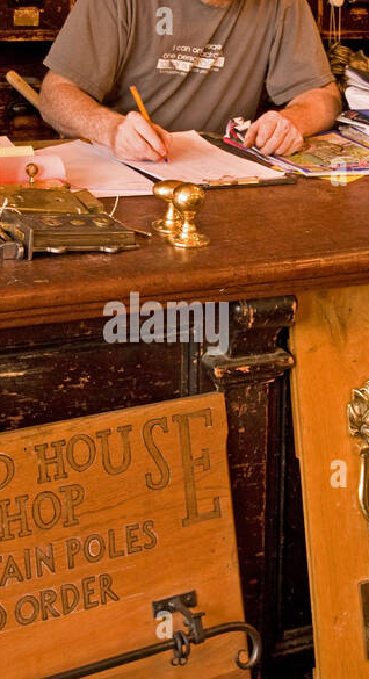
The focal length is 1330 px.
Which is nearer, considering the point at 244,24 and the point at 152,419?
the point at 152,419

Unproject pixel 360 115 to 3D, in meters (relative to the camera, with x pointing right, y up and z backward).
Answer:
(0.35, 0.44, -2.66)

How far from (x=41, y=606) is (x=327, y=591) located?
0.47 m

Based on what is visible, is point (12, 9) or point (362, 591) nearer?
point (362, 591)

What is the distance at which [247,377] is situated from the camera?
1.87 m

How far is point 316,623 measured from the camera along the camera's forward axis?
189 centimetres

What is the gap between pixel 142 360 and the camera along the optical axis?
180 cm

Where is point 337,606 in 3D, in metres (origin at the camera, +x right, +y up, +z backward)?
(0.22, -0.38, -1.91)

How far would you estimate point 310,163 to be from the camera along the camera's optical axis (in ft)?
7.89

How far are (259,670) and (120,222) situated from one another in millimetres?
712

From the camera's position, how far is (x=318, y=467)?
75.1 inches

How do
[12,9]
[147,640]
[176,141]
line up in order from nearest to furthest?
[147,640] → [176,141] → [12,9]

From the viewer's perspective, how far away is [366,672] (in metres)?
1.93

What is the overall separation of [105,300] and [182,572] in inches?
15.1

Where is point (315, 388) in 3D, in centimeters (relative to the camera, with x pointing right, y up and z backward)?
(19, -7, -192)

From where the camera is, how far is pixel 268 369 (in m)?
1.88

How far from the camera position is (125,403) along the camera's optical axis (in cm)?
180

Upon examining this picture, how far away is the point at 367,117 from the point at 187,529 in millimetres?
1172

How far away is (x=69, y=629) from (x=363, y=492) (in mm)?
515

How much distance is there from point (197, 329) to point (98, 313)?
21 centimetres

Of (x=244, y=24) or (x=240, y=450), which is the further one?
(x=244, y=24)

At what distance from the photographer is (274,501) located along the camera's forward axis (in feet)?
6.48

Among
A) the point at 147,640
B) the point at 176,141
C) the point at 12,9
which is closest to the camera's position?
the point at 147,640
